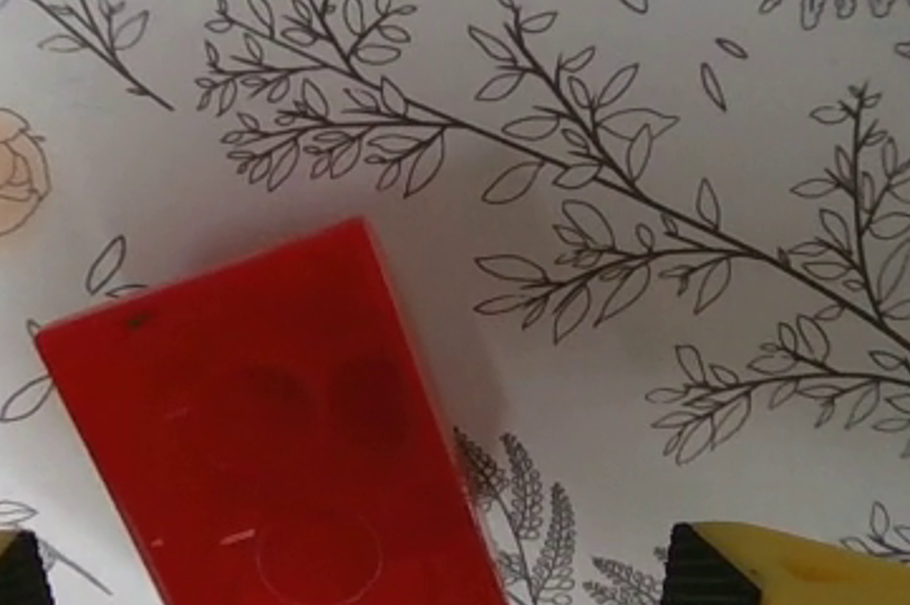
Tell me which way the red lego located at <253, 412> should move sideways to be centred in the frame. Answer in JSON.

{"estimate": "right"}

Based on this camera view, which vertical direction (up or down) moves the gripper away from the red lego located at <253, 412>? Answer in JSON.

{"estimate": "down"}

